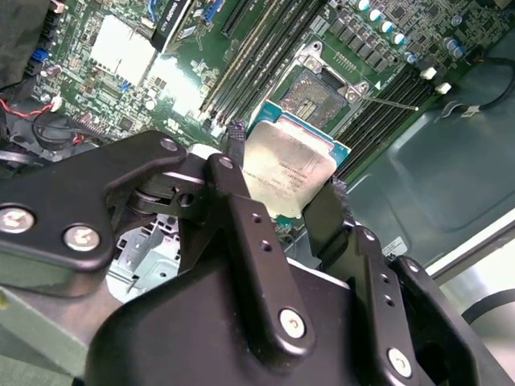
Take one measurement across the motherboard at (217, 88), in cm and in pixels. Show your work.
Actual span ≈ 36.8 cm
Edge pixels: (35, 88), (451, 88)
Apparent span = 451 − 35 = 416 px
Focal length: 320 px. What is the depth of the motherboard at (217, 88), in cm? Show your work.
Depth = focal length × actual span ÷ apparent span = 320 × 36.8 ÷ 416 = 28.3 cm
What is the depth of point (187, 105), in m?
0.298
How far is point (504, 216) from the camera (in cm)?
17.6
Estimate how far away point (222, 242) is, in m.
0.089
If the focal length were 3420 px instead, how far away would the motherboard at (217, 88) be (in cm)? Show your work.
Depth = focal length × actual span ÷ apparent span = 3420 × 36.8 ÷ 416 = 302.5 cm
